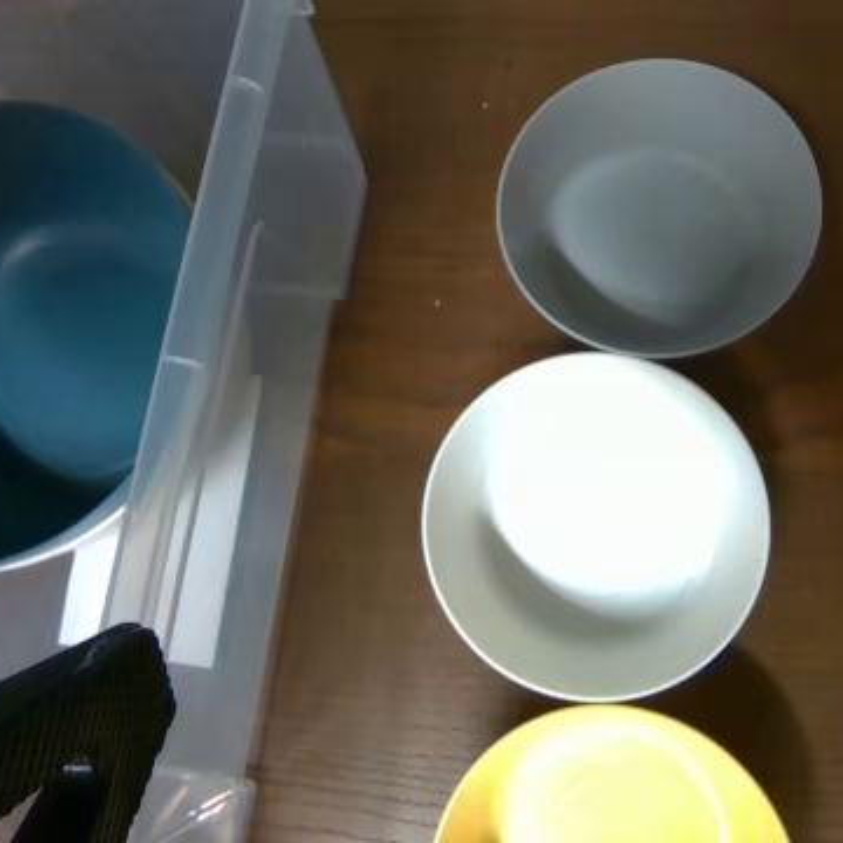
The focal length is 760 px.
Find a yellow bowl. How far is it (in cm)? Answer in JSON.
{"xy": [602, 773], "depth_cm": 28.6}
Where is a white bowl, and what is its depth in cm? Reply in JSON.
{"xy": [598, 513], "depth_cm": 30.4}
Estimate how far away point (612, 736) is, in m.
0.28
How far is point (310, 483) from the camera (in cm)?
32.3
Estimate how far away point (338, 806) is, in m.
0.30
